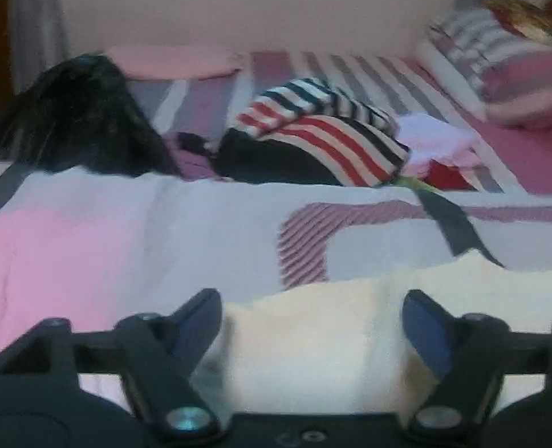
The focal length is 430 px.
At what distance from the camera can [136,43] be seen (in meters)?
1.580

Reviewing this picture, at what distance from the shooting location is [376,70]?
1.476m

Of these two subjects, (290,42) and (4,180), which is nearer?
(4,180)

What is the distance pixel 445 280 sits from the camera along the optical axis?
22.0 centimetres

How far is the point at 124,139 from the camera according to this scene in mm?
609

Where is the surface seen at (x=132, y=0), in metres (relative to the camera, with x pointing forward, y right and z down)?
(1.484, -0.606, -0.886)

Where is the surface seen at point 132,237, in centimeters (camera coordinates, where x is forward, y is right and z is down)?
(24.5, -8.6, 0.9)

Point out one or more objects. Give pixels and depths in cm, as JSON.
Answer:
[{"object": "bedsheet", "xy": [110, 242], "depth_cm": 23.9}]

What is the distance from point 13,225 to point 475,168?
932 mm

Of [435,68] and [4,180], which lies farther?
[435,68]

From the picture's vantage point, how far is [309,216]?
10.84 inches

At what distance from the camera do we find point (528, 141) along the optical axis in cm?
105.6

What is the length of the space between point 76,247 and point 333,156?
1.657ft

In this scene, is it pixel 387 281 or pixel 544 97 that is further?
pixel 544 97

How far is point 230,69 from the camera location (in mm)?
1356

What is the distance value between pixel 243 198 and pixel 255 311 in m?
0.105

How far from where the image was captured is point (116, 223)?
0.834 feet

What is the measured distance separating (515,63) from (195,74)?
1.028m
